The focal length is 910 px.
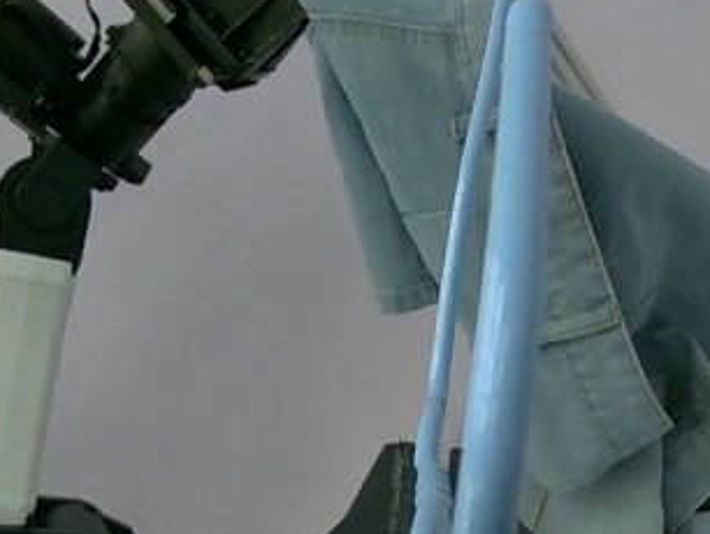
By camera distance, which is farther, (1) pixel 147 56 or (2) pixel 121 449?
(2) pixel 121 449

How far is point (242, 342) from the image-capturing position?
3.350ft

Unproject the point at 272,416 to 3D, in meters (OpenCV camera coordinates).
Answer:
(-0.092, 0.171, 1.036)

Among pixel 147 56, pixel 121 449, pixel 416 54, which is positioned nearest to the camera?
pixel 416 54

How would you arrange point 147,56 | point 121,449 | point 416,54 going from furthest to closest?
1. point 121,449
2. point 147,56
3. point 416,54

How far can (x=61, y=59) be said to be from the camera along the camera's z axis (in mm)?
611

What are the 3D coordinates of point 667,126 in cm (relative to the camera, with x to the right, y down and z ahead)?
(40.6, -18.2, 116.7)

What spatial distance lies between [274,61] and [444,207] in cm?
14.6

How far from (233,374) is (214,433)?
6.7 centimetres

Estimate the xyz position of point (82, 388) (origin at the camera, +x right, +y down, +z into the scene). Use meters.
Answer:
(-0.275, 0.125, 0.944)

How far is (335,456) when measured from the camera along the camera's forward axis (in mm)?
1070

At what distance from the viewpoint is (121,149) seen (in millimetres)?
626

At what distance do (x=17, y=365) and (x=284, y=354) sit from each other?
0.47 meters

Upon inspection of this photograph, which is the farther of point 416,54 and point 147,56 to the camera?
point 147,56

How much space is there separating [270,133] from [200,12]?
0.46m

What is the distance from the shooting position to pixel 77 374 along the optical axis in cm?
94.3

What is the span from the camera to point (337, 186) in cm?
107.5

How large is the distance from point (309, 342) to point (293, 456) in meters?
0.13

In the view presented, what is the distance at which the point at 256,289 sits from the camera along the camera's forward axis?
1029 millimetres

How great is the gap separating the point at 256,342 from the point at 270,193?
0.545ft

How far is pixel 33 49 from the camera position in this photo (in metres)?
0.60

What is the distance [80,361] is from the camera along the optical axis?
94.3 cm

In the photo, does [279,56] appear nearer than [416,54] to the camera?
No
